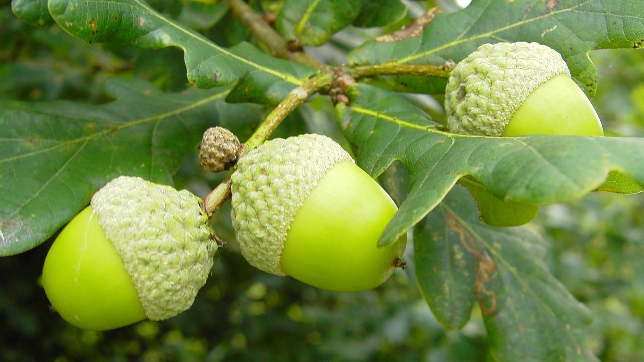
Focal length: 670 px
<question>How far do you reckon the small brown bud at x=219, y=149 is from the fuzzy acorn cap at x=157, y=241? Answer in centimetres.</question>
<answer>about 1.4 centimetres</answer>
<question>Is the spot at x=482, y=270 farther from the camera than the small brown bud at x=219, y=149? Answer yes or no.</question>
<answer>yes</answer>
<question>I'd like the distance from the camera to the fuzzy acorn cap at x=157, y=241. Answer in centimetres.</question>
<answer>about 7.3 centimetres</answer>
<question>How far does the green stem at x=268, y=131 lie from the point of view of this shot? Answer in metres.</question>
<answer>about 0.084 metres</answer>
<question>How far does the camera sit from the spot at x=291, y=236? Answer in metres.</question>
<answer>about 0.075 metres</answer>
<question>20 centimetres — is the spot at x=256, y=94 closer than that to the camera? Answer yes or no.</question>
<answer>yes</answer>
